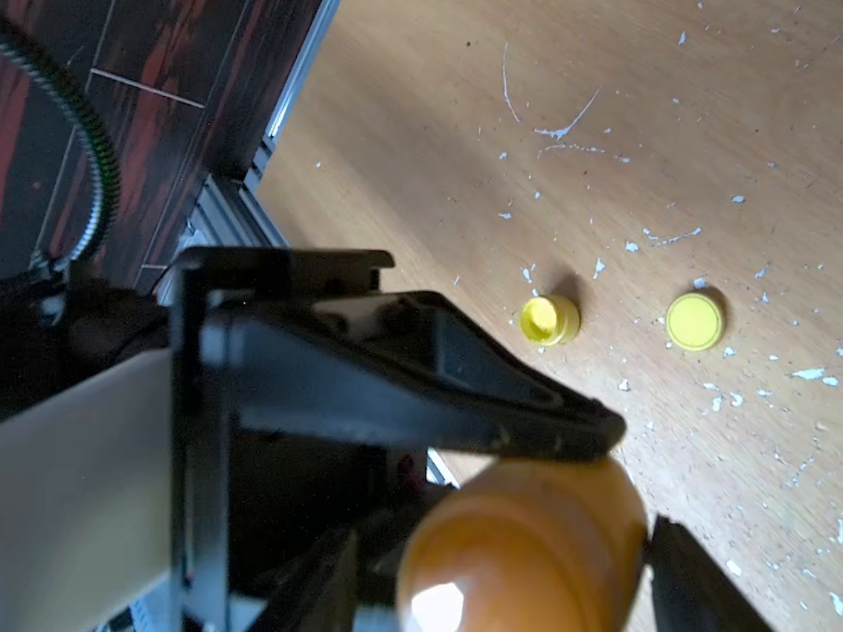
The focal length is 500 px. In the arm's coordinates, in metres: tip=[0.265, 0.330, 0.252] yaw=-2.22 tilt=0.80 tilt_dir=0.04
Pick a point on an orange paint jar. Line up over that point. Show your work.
Orange paint jar: at (520, 592)
Spot straight below the gripper: (493, 554)
Error right in the picture ≈ 0.017 m
Error up in the picture ≈ 0.005 m, ignoring height (the point only appears below the landing spot because of the viewpoint)
Picture right, in the arm's axes = (cos(yaw), sin(yaw)) = (cos(-2.22), sin(-2.22)) = (-0.605, -0.797)
Picture up, in the arm's axes = (-sin(yaw), cos(yaw)) = (0.797, -0.605)
Move = error right × picture right + error up × picture up = 0.017 × (-0.605, -0.797) + 0.005 × (0.797, -0.605) = (-0.006, -0.017) m
Target = tip + move = (0.265, 0.330) + (-0.006, -0.017) = (0.259, 0.313) m
Distance to move = √((-0.006)² + (-0.017)²) = 0.018 m
Already lined up (within 0.02 m)? 0.018 < 0.02, so yes
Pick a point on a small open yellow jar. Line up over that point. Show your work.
Small open yellow jar: at (549, 319)
Spot straight below the gripper: (493, 554)
Error right in the picture ≈ -0.099 m, ignoring height (the point only appears right of the landing spot because of the viewpoint)
Error up in the picture ≈ 0.050 m
Picture right, in the arm's axes = (cos(yaw), sin(yaw)) = (cos(-2.22), sin(-2.22)) = (-0.605, -0.797)
Picture up, in the arm's axes = (-sin(yaw), cos(yaw)) = (0.797, -0.605)
Move = error right × picture right + error up × picture up = -0.099 × (-0.605, -0.797) + 0.050 × (0.797, -0.605) = (0.100, 0.049) m
Target = tip + move = (0.265, 0.330) + (0.100, 0.049) = (0.365, 0.379) m
Distance to move = √(0.100² + 0.049²) = 0.111 m
Already lined up (within 0.02 m)? 0.111 ≥ 0.02, so no
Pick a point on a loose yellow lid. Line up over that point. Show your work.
Loose yellow lid: at (693, 322)
Spot straight below the gripper: (493, 554)
Error right in the picture ≈ -0.010 m, ignoring height (the point only appears right of the landing spot because of the viewpoint)
Error up in the picture ≈ 0.048 m
Picture right, in the arm's axes = (cos(yaw), sin(yaw)) = (cos(-2.22), sin(-2.22)) = (-0.605, -0.797)
Picture up, in the arm's axes = (-sin(yaw), cos(yaw)) = (0.797, -0.605)
Move = error right × picture right + error up × picture up = -0.010 × (-0.605, -0.797) + 0.048 × (0.797, -0.605) = (0.044, -0.021) m
Target = tip + move = (0.265, 0.330) + (0.044, -0.021) = (0.309, 0.309) m
Distance to move = √(0.044² + (-0.021)²) = 0.049 m
Already lined up (within 0.02 m)? 0.049 ≥ 0.02, so no
